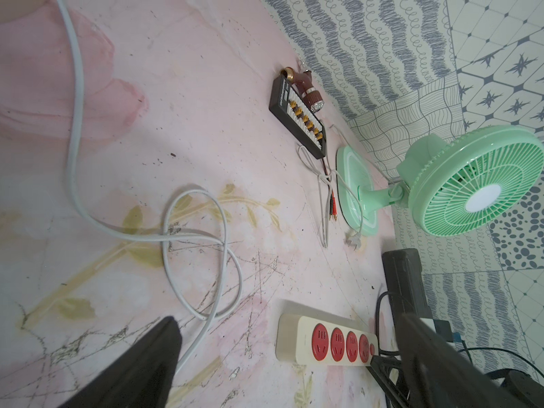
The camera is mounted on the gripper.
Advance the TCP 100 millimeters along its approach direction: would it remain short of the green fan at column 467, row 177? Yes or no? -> Yes
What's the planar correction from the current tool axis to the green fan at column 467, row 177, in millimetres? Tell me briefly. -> Move 290 millimeters right and 52 millimeters down.
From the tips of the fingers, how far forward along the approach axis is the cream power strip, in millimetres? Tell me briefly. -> The cream power strip is 109 millimeters ahead.
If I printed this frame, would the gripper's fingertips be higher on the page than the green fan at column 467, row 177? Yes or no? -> No.
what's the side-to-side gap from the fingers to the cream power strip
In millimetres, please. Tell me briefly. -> Looks like 28 millimeters right.
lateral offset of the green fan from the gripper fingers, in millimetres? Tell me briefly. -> Should be 290 millimeters right.
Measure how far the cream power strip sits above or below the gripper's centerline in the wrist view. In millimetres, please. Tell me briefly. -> It's 177 millimeters down.
